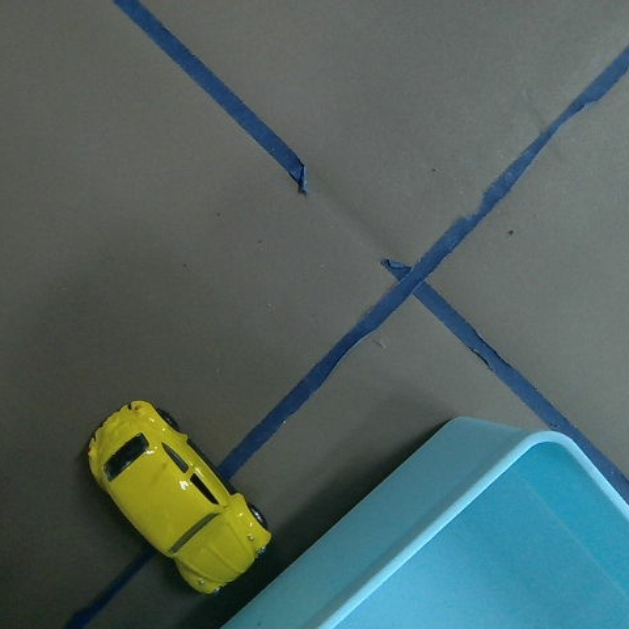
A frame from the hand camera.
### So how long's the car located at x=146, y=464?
4.1 inches

